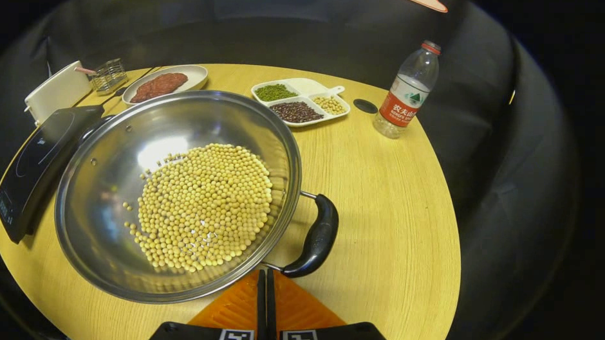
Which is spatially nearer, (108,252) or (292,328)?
(292,328)

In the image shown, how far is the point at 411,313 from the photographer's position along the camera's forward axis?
158 mm

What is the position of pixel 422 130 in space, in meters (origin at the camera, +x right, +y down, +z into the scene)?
(0.287, -0.109, 0.425)

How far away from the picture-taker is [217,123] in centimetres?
24.7

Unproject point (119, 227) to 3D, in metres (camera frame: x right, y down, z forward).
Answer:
(-0.202, 0.070, 0.155)

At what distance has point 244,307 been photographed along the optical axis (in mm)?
82

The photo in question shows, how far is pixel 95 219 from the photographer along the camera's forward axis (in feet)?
0.454

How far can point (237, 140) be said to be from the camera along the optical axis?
249 mm

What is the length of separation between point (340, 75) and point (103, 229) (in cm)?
64.8

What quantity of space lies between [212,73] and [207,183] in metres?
0.419

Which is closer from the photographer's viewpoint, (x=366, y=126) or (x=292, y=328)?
(x=292, y=328)

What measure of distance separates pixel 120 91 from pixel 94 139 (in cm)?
30.8

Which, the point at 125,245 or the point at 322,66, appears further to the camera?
the point at 322,66

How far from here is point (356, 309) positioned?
16.0 cm

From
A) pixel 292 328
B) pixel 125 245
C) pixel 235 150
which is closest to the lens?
pixel 292 328

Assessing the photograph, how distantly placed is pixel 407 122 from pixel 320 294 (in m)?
0.333

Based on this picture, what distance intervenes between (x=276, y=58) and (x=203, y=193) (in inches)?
19.59

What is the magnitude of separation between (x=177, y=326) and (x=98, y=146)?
0.870 feet

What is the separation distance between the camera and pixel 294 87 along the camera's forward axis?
1.316 feet

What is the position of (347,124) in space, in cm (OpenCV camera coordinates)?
(8.4, -9.6, 37.0)

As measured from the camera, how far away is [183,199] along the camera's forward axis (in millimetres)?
200

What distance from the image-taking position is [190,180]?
21.6 centimetres

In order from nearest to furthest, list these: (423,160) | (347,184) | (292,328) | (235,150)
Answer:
1. (292,328)
2. (235,150)
3. (347,184)
4. (423,160)
